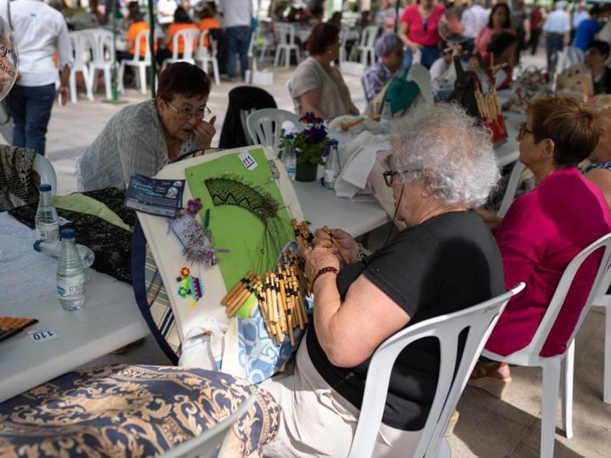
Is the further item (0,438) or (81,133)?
(81,133)

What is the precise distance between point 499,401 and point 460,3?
546 inches

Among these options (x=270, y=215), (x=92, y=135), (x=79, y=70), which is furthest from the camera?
(x=79, y=70)

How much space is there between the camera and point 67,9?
424 inches

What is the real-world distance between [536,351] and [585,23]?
345 inches

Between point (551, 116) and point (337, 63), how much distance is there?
35.8 feet

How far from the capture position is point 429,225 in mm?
1551

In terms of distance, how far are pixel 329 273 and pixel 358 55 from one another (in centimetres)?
1274

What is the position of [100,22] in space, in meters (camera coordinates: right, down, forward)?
(-3.86, -3.88, 10.86)

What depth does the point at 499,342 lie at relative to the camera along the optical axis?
7.04ft

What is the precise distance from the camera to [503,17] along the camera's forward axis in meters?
7.34

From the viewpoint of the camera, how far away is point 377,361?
1456 mm

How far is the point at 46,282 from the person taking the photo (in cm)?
176

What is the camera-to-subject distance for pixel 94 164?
284 centimetres

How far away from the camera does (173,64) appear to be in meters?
2.63

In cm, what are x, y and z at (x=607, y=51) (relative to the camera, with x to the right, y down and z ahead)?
(342, -202, 667)

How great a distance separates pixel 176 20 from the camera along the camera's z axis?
30.9ft

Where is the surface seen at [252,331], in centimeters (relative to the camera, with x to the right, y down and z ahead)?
(-15, 30, 169)

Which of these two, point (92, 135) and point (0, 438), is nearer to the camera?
point (0, 438)

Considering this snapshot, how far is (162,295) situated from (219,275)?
0.19 metres

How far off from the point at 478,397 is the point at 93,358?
5.97ft

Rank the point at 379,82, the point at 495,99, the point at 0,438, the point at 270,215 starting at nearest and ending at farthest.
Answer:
the point at 0,438
the point at 270,215
the point at 495,99
the point at 379,82

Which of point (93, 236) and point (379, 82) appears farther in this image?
point (379, 82)
